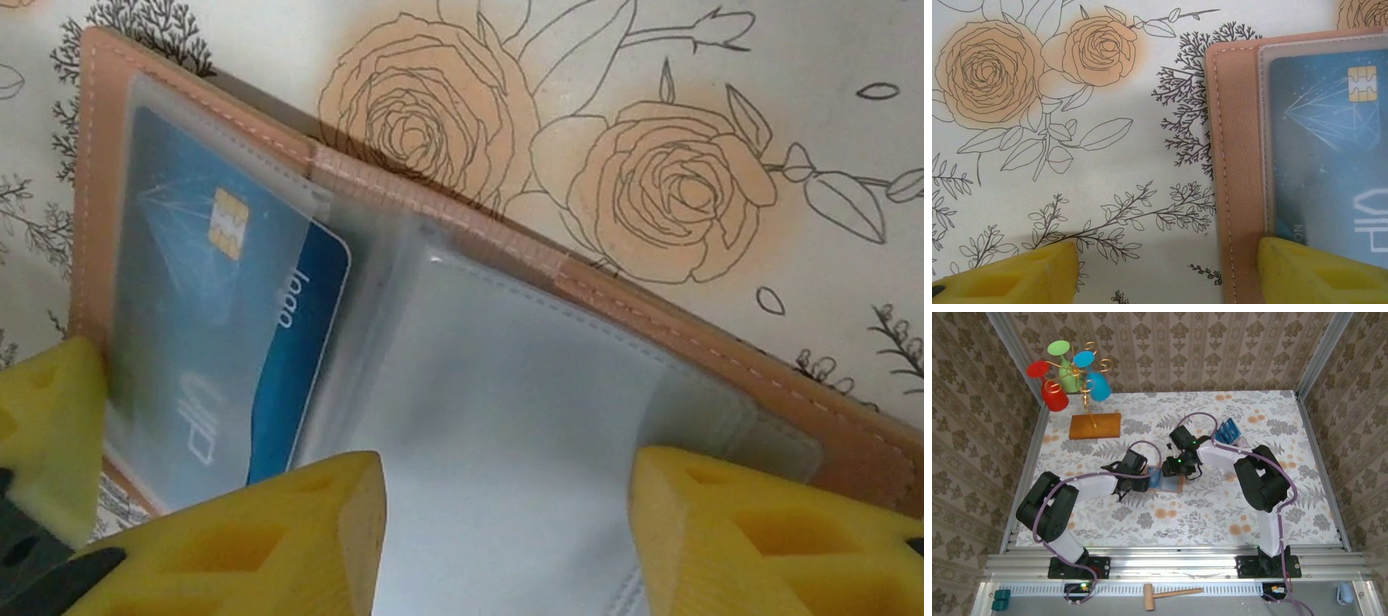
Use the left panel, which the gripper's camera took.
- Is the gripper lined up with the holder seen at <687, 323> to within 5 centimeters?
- yes
